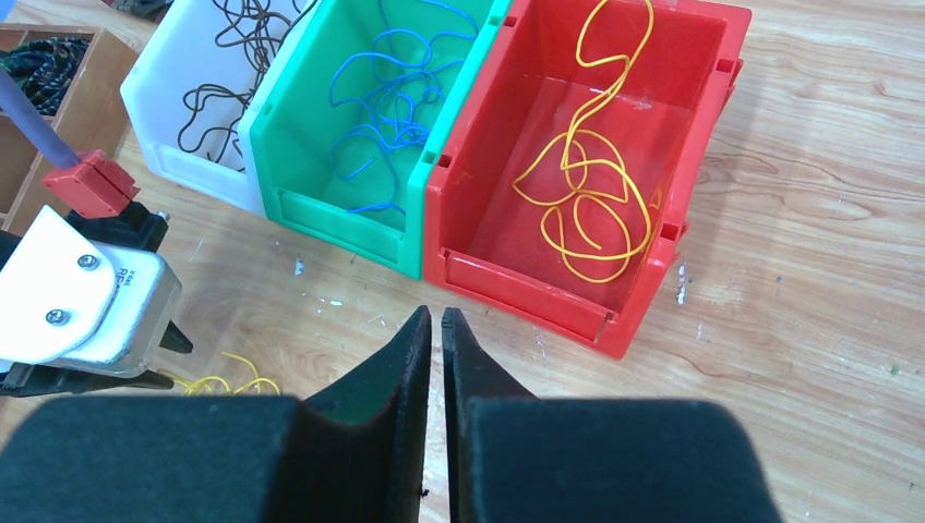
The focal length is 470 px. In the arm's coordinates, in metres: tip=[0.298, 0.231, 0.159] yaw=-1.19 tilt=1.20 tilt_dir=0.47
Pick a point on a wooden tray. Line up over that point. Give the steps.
Wooden tray: at (91, 119)
Going straight down, the gripper lands at: (505, 366)
Error right in the picture ≈ -0.341 m
Error up in the picture ≈ 0.208 m
Picture right, in the arm's axes = (cos(yaw), sin(yaw)) = (cos(-1.19), sin(-1.19)) = (0.372, -0.928)
Picture up, in the arm's axes = (-sin(yaw), cos(yaw)) = (0.928, 0.372)
Move = error right × picture right + error up × picture up = -0.341 × (0.372, -0.928) + 0.208 × (0.928, 0.372) = (0.066, 0.394) m
New position = tip + move = (0.298, 0.231) + (0.066, 0.394) = (0.364, 0.625) m
Distance to move = √(0.066² + 0.394²) = 0.399 m
Lined up already (within 0.02 m)? 0.399 ≥ 0.02, so no
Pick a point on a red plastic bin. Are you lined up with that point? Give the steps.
Red plastic bin: at (665, 97)
Going straight down, the gripper lands at: (505, 366)
Error right in the picture ≈ 0.110 m
Error up in the picture ≈ 0.164 m
Picture right, in the arm's axes = (cos(yaw), sin(yaw)) = (cos(-1.19), sin(-1.19)) = (0.372, -0.928)
Picture up, in the arm's axes = (-sin(yaw), cos(yaw)) = (0.928, 0.372)
Move = error right × picture right + error up × picture up = 0.110 × (0.372, -0.928) + 0.164 × (0.928, 0.372) = (0.193, -0.041) m
New position = tip + move = (0.298, 0.231) + (0.193, -0.041) = (0.491, 0.190) m
Distance to move = √(0.193² + (-0.041)²) = 0.197 m
Lined up (within 0.02 m)? 0.197 ≥ 0.02, so no
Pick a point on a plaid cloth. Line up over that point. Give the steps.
Plaid cloth: at (39, 64)
Going straight down, the gripper lands at: (505, 366)
Error right in the picture ≈ -0.362 m
Error up in the picture ≈ 0.240 m
Picture right, in the arm's axes = (cos(yaw), sin(yaw)) = (cos(-1.19), sin(-1.19)) = (0.372, -0.928)
Picture up, in the arm's axes = (-sin(yaw), cos(yaw)) = (0.928, 0.372)
Move = error right × picture right + error up × picture up = -0.362 × (0.372, -0.928) + 0.240 × (0.928, 0.372) = (0.088, 0.425) m
New position = tip + move = (0.298, 0.231) + (0.088, 0.425) = (0.386, 0.656) m
Distance to move = √(0.088² + 0.425²) = 0.434 m
Lined up already (within 0.02 m)? 0.434 ≥ 0.02, so no
